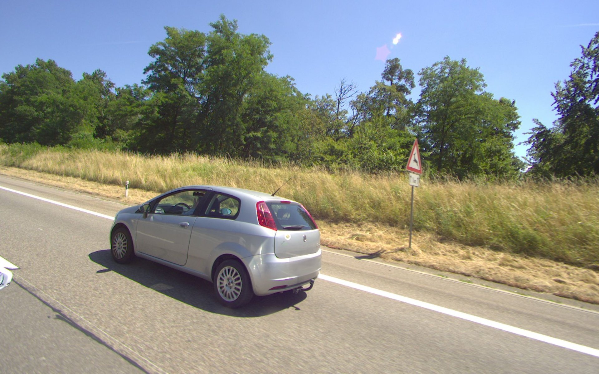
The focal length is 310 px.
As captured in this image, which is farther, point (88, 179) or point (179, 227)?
point (88, 179)

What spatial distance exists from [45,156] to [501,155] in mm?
47814

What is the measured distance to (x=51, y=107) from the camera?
55.3m

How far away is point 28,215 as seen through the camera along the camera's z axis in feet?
28.7

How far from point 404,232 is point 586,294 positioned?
485 cm

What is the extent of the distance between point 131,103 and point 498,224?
120 ft

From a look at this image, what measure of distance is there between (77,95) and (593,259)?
72191 mm

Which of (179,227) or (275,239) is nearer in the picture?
(275,239)

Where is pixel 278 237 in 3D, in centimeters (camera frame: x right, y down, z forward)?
(-26, 47, 357)

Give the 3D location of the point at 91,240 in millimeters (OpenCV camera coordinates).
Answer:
(-4538, 939, 6665)

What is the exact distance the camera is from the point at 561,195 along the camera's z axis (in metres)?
10.2

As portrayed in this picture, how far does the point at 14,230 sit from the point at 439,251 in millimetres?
10747

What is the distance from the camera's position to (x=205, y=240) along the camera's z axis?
160 inches

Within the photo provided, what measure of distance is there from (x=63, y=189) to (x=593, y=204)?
88.4 feet

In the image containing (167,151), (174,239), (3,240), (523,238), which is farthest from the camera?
(167,151)

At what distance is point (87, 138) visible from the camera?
173 ft

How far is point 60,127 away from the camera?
5756 cm

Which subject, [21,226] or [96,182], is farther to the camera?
[96,182]

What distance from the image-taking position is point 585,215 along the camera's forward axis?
31.2 feet

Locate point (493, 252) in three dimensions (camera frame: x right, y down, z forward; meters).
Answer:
(5.74, 1.64, 9.18)

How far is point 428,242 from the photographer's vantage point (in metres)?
9.82

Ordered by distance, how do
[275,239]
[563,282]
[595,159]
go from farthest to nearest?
[595,159] → [563,282] → [275,239]

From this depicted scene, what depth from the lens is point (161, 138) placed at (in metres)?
40.8
